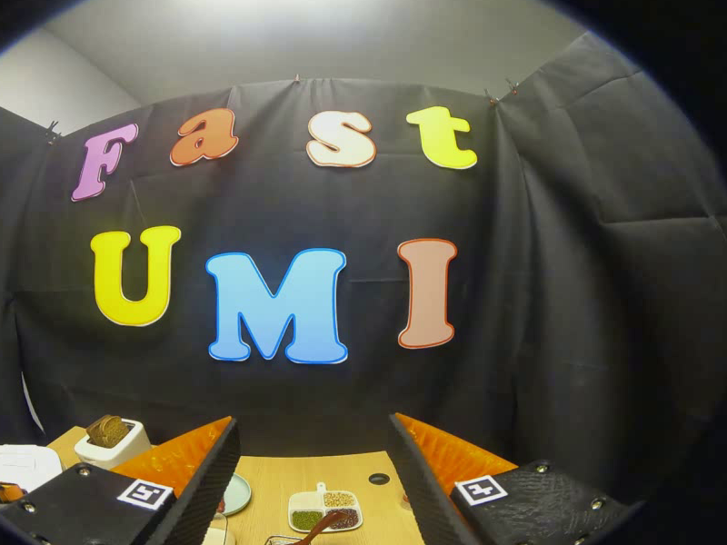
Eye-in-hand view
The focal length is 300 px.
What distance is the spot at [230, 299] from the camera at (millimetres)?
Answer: It's roughly 651 mm from the lens.
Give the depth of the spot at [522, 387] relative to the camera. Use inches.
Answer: About 25.4 in.
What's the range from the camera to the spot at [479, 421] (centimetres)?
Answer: Around 69.4 cm.
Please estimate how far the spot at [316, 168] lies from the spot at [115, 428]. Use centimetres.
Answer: That's roughly 91.0 cm.
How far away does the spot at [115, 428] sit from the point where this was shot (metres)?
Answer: About 0.388 m.
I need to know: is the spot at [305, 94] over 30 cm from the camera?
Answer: Yes.
